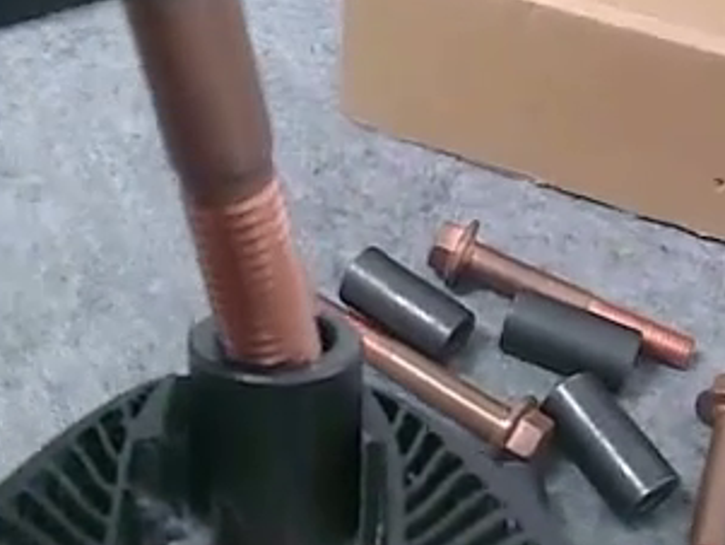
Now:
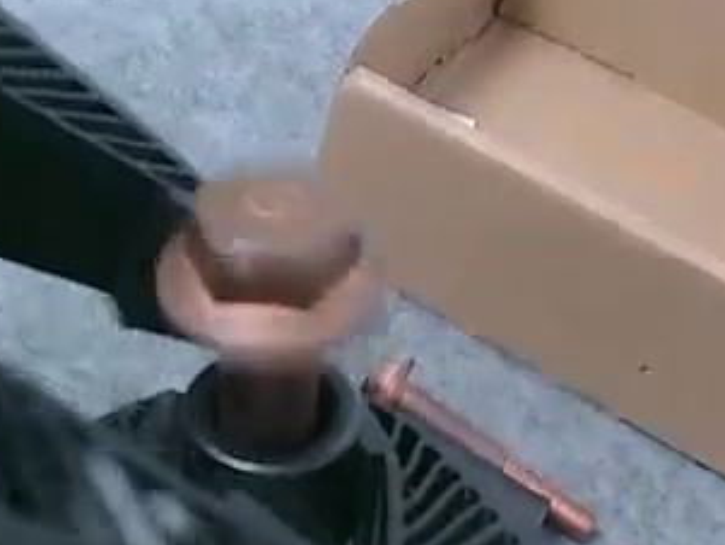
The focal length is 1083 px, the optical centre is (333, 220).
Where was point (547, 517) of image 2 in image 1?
[641, 349]
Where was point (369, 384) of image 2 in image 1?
[437, 252]
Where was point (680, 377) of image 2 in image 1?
out of view
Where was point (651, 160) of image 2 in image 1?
out of view
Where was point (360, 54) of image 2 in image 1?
out of view
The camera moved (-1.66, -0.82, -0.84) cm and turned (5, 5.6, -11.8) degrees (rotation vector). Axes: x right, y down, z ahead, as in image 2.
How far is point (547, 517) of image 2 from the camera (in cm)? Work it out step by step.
Same point in image 1: (641, 349)
Lens distortion: small
Without the rotation = (641, 349) rotated by (-5, -5.6, 11.8) degrees = (492, 491)
Parallax in x = 492 - 547 = -55 px
Pixels from centre = 492 - 333 = 159 px
Depth = (focal length * move right - pixels from centre * move ahead) / parallax = (1083 * (-1.66) - 159 * (-0.84)) / (-55) = (-1797.78 - (-133.56)) / (-55) = -1664.22 / (-55) = 30.3 cm
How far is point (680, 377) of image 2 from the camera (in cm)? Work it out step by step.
Same point in image 1: out of view, so can't triangulate
Depth by eye ≈ 31.7 cm
